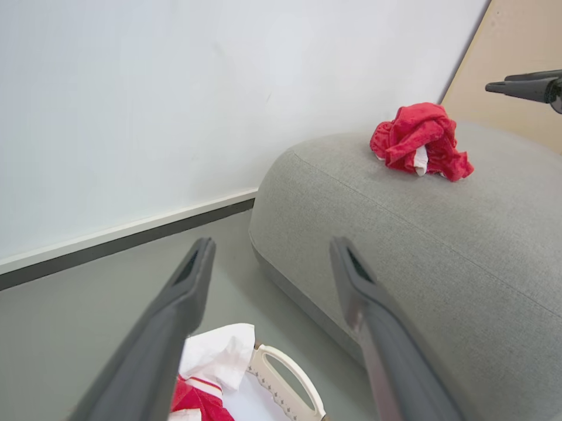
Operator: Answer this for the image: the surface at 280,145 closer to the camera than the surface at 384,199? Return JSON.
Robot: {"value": false}
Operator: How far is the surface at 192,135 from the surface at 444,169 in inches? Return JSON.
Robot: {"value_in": 19.7}
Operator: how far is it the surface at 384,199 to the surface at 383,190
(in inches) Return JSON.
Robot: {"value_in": 0.7}
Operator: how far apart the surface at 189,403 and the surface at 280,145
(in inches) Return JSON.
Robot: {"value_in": 27.6}
